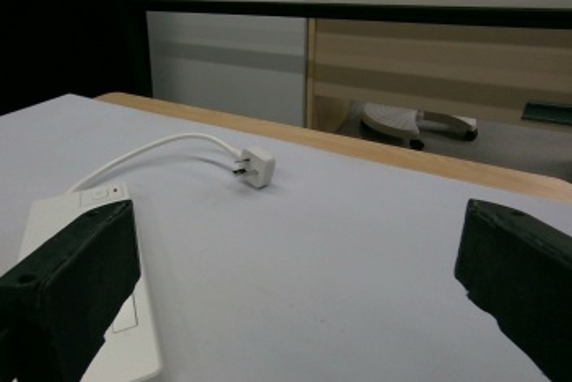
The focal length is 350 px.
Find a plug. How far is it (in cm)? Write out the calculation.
Pixel: (257, 161)
Endpoints: (239, 158), (271, 174)
Span in pixels = √((271 − 239)² + (174 − 158)²) = 36 px
True span ≈ 3.7 cm
Distance = focal length × true span ÷ span in pixels = 350 × 3.7 ÷ 36 = 36.0 cm
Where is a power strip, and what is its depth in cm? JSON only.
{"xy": [125, 364], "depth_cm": 18.8}
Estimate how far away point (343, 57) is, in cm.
143.2
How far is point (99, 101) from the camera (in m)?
0.644
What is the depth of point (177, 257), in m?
0.293
